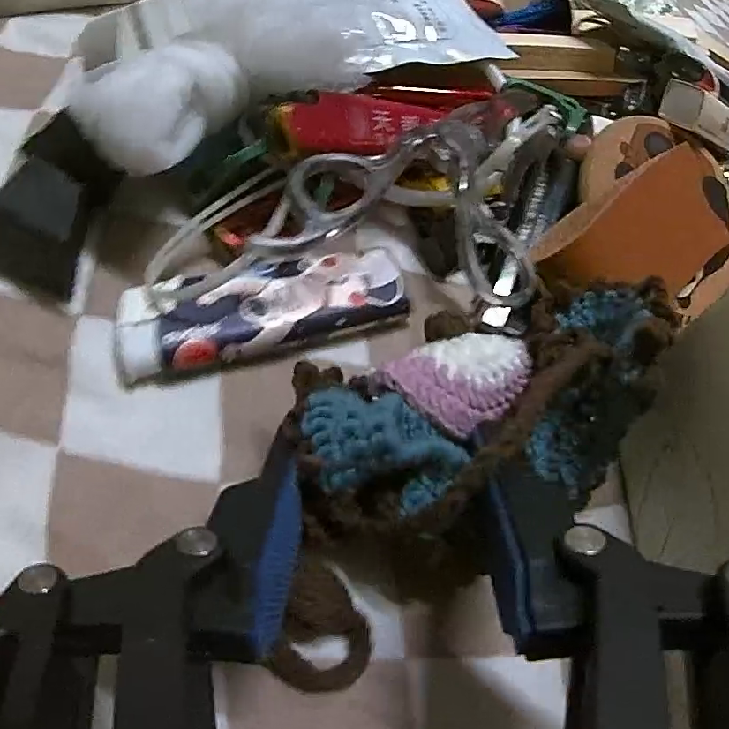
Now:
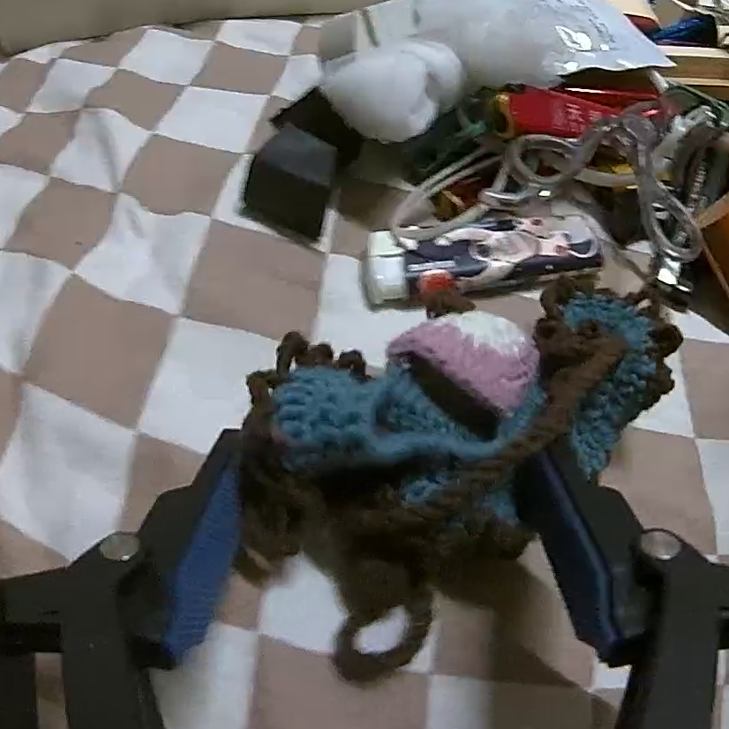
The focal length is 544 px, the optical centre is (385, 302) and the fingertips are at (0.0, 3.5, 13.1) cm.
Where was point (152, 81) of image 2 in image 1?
out of view
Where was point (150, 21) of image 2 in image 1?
out of view
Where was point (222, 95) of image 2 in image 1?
out of view
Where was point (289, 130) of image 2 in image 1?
[33, 163]
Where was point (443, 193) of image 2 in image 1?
[217, 229]
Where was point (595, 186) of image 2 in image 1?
[408, 207]
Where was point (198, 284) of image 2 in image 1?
out of view
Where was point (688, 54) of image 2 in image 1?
[534, 43]
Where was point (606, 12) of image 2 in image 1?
out of view
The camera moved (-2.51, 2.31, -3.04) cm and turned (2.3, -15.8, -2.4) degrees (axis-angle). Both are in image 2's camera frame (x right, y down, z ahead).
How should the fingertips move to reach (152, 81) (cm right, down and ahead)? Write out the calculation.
Match in image 1: out of view, so can't triangulate
Depth ≈ 21.8 cm
Right of the camera ≈ -10.7 cm
Down from the camera ≈ -10.1 cm
From the fingertips = (right, down, depth) - fingertips = (-10.7, -10.1, 21.8) - (0.0, 3.5, 13.1) = (-10.7, -13.6, 8.7) cm
Is that point where the fingertips would close? no
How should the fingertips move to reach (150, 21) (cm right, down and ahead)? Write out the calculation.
Match in image 1: out of view, so can't triangulate
Depth ≈ 25.3 cm
Right of the camera ≈ -13.1 cm
Down from the camera ≈ -15.6 cm
From the fingertips = (right, down, depth) - fingertips = (-13.1, -15.6, 25.3) - (0.0, 3.5, 13.1) = (-13.1, -19.1, 12.2) cm
Is that point where the fingertips would close? no
